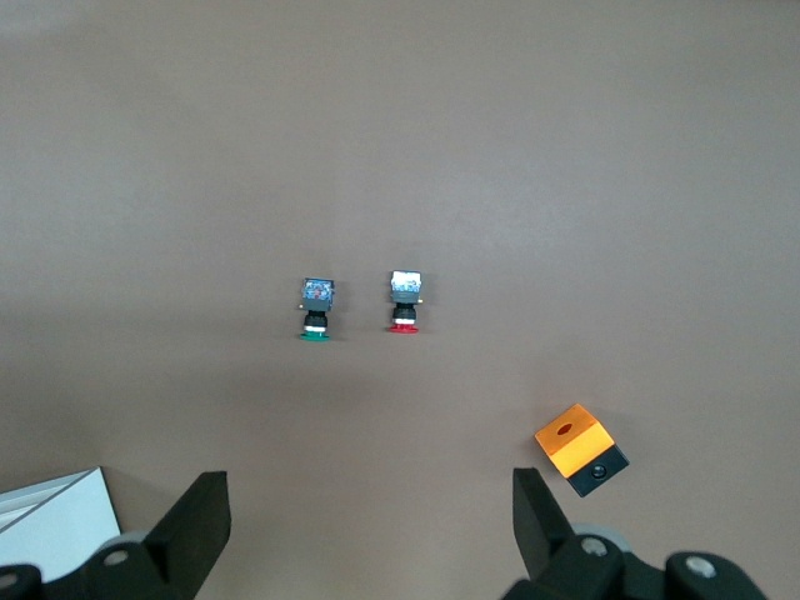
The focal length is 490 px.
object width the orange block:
3 inches.
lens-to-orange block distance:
22 inches.
